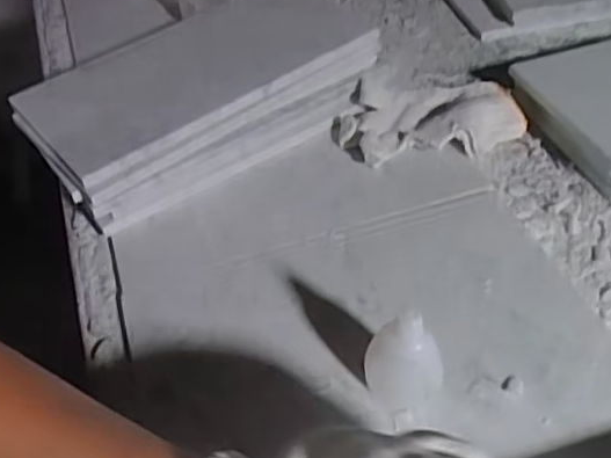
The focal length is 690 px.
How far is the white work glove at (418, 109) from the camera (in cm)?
60.9
